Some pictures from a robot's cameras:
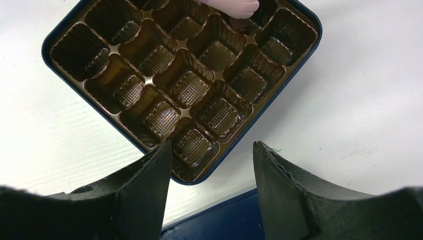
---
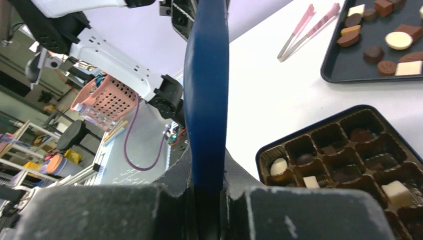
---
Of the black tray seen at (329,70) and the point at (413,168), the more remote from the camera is the black tray seen at (329,70).
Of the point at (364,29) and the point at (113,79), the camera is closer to the point at (364,29).
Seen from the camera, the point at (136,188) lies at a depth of 1.4 inches.
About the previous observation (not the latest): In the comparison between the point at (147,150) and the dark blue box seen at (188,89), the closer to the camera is the point at (147,150).
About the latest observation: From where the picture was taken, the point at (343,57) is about 16.9 inches away.
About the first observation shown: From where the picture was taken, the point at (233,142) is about 7.5 inches away.
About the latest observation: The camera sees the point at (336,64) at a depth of 16.9 inches.
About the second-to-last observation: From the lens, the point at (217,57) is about 9.8 inches away.
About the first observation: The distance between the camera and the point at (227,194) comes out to 9.4 inches.
